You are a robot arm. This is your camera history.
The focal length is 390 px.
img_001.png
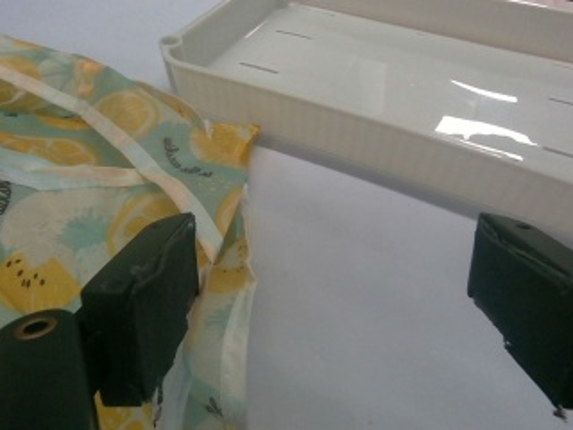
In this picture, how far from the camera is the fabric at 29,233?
Approx. 12.4cm.
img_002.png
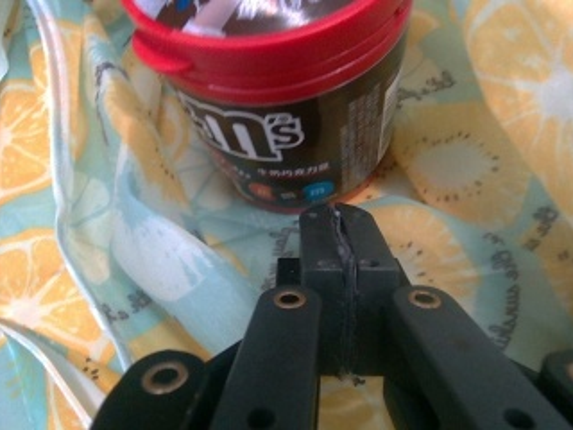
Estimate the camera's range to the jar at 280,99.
Approx. 8.1cm.
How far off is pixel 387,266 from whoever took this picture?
Approx. 7.4cm.
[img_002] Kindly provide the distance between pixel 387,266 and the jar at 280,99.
Approx. 4.0cm.
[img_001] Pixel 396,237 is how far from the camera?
Approx. 21.4cm.
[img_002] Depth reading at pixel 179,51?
Approx. 7.5cm.
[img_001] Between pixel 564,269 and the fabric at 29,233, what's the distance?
Approx. 14.3cm.
